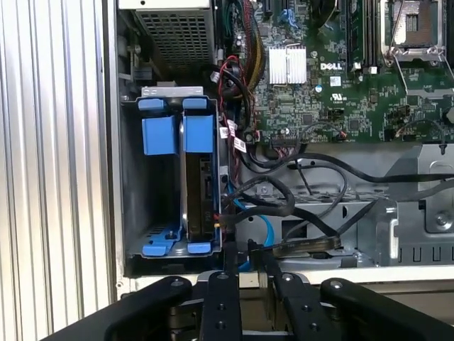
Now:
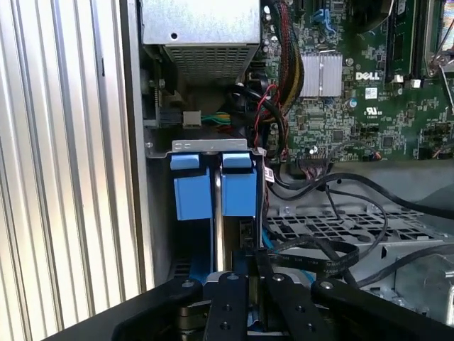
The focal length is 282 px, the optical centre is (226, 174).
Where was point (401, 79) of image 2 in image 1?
[358, 66]
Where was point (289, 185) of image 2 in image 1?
[263, 163]
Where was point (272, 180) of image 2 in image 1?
[243, 151]
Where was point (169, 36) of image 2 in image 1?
[139, 3]
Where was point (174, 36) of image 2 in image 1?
[143, 3]
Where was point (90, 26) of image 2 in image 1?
[91, 29]
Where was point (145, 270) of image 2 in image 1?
[115, 193]
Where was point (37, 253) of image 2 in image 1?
[33, 227]
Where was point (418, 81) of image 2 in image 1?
[375, 68]
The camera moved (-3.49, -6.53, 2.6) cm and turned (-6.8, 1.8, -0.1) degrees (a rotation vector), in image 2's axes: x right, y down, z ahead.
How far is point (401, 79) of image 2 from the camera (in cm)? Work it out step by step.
Same point in image 1: (358, 66)
Lens distortion: small
Without the rotation = (358, 66) rotated by (6.8, -1.8, 0.1) degrees = (354, 28)
Parallax in y = 28 - 79 = -51 px
Pixels from centre = 28 - 174 = -146 px
Depth = (focal length * move down - pixels from centre * move ahead) / parallax = (282 * (-6.53) - (-146) * 2.6) / (-51) = (-1841.46 - (-379.6)) / (-51) = -1461.86 / (-51) = 28.7 cm
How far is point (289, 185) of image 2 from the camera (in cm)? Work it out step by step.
Same point in image 1: (263, 163)
Lens distortion: small
Without the rotation = (263, 163) rotated by (6.8, -1.8, 0.1) degrees = (254, 129)
Parallax in y = 129 - 185 = -56 px
Pixels from centre = 129 - 174 = -45 px
Depth = (focal length * move down - pixels from centre * move ahead) / parallax = (282 * (-6.53) - (-45) * 2.6) / (-56) = (-1841.46 - (-117)) / (-56) = -1724.46 / (-56) = 30.8 cm
